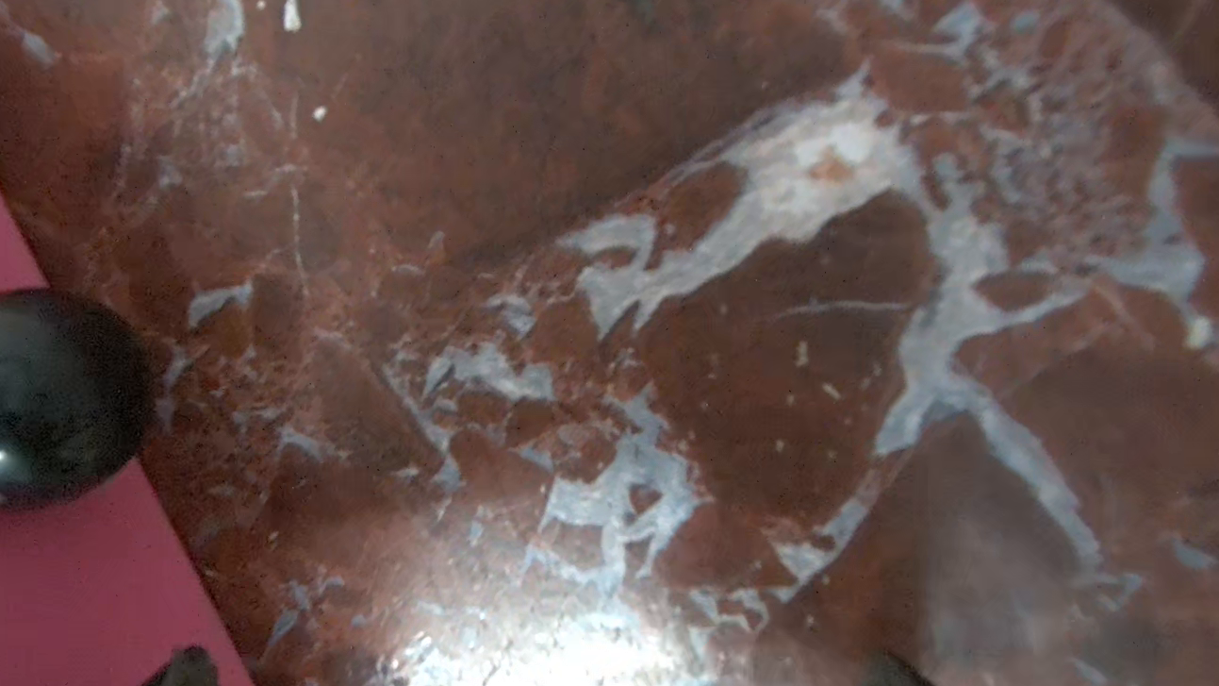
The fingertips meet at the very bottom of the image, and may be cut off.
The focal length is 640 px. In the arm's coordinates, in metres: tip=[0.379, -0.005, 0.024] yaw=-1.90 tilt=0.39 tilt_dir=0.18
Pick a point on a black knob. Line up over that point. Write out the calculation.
Black knob: pixel (25, 401)
Going straight down, the gripper lands at: (552, 612)
Offset right in the image ≈ -0.069 m
Offset up in the image ≈ 0.039 m
Image right, in the arm's axes = (cos(yaw), sin(yaw)) = (cos(-1.90), sin(-1.90)) = (-0.323, -0.946)
Image up, in the arm's axes = (-sin(yaw), cos(yaw)) = (0.946, -0.323)
Move = offset right · image right + offset up · image up = -0.069 · (-0.323, -0.946) + 0.039 · (0.946, -0.323) = (0.059, 0.053) m
Goal = tip + move = (0.379, -0.005) + (0.059, 0.053) = (0.438, 0.048) m
Length of the move = √(0.059² + 0.053²) = 0.079 m
Lined up to begin with (within 0.02 m)? 0.079 ≥ 0.02, so no
